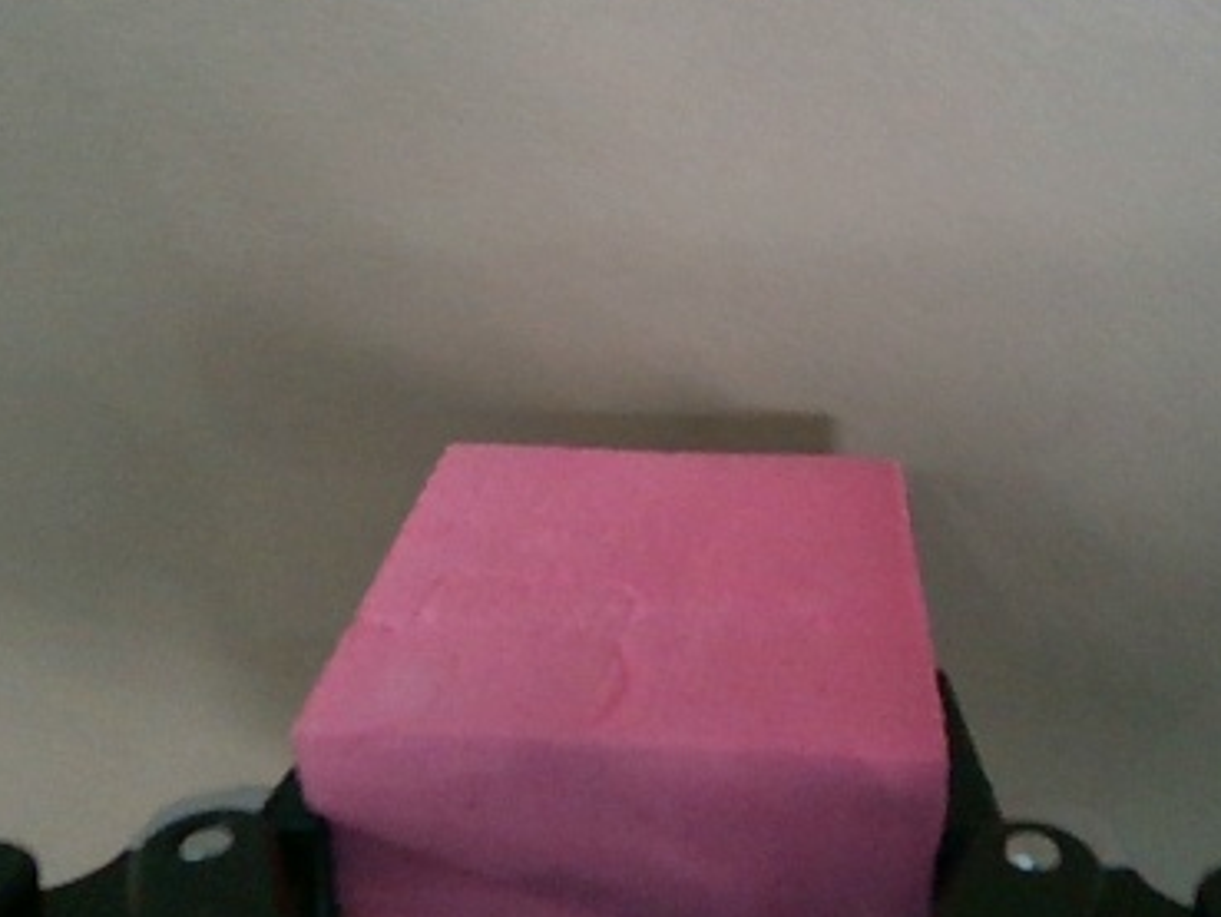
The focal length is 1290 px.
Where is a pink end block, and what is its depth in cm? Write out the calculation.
Position in the image: (620, 749)
Opposite edges: (299, 754), (944, 754)
Apparent size = 944 - 299 = 645 px
Actual size ~ 5.8 cm
Depth = focal length * actual size / apparent size = 1290 * 5.8 / 645 = 11.6 cm
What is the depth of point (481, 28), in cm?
16.2
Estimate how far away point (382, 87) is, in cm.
16.5
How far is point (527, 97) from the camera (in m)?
0.165
